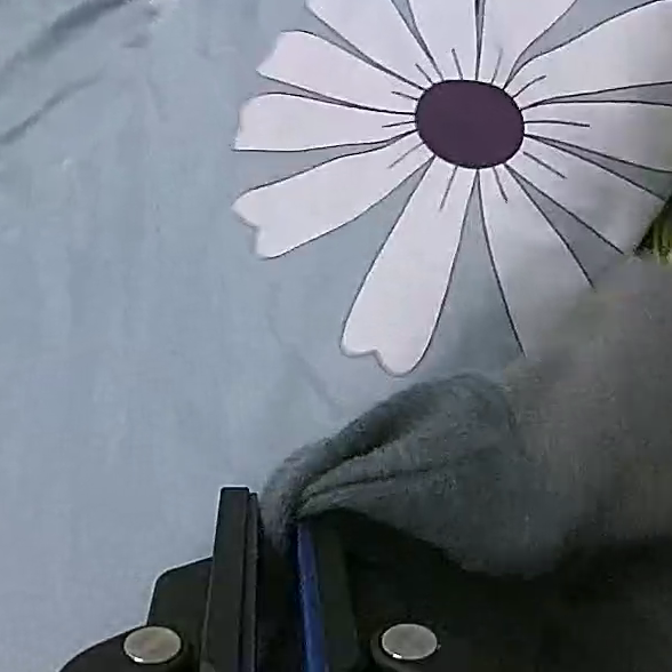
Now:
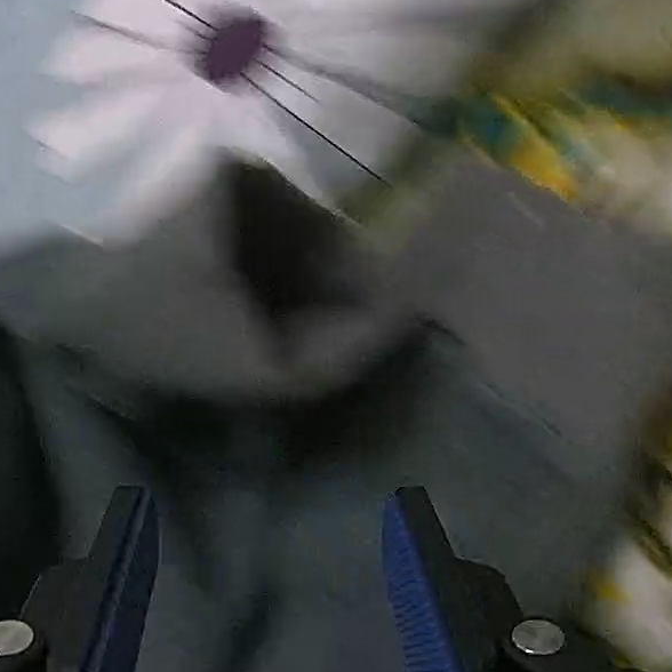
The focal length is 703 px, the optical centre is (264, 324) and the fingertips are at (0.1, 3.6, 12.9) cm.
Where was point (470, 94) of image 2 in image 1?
out of view
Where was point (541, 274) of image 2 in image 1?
out of view
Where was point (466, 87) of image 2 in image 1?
out of view
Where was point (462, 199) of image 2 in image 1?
out of view
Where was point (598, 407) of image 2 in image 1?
out of view
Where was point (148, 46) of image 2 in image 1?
[358, 114]
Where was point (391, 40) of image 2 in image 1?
[634, 115]
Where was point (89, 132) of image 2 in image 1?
[291, 202]
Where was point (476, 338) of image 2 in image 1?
out of view
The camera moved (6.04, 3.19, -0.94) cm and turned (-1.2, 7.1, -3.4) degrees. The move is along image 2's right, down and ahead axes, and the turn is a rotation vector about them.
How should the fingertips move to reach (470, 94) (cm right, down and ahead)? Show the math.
Match in image 1: out of view, so can't triangulate
Depth by eye ~ 25.3 cm
Right of the camera ~ 8.0 cm
Down from the camera ~ -8.9 cm
From the fingertips = (right, down, depth) - fingertips = (8.0, -8.9, 25.3) - (0.1, 3.6, 12.9) = (7.9, -12.5, 12.4) cm
Would the fingertips close on that exact spot? no
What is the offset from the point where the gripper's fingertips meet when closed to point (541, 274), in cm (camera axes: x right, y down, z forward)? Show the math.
Match in image 1: out of view, so can't triangulate
Depth by eye ~ 17.8 cm
Right of the camera ~ 7.4 cm
Down from the camera ~ -1.3 cm
From the fingertips = (right, down, depth) - fingertips = (7.4, -1.3, 17.8) - (0.1, 3.6, 12.9) = (7.3, -4.9, 4.9) cm
Would the fingertips close on that exact spot? no
